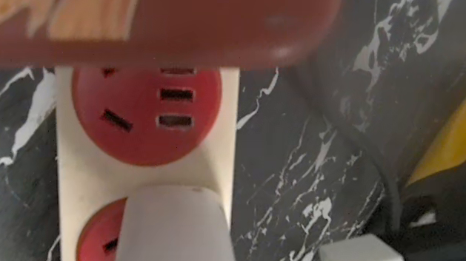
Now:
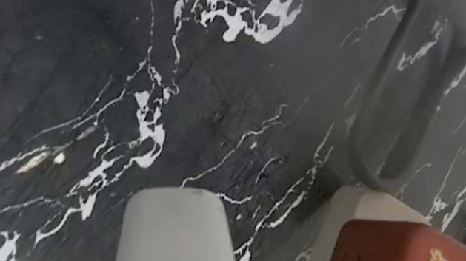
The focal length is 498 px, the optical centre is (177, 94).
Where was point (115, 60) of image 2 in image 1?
out of view
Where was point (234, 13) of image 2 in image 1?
out of view
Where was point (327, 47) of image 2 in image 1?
out of view
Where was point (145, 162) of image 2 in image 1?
out of view
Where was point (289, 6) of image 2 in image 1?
out of view
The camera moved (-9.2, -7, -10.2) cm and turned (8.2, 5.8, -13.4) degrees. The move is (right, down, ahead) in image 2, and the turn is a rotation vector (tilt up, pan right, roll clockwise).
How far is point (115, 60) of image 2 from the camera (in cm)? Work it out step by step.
Match in image 1: out of view, so can't triangulate
Depth ≈ 16.9 cm
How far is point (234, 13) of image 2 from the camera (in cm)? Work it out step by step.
Match in image 1: out of view, so can't triangulate
Depth ≈ 19.2 cm
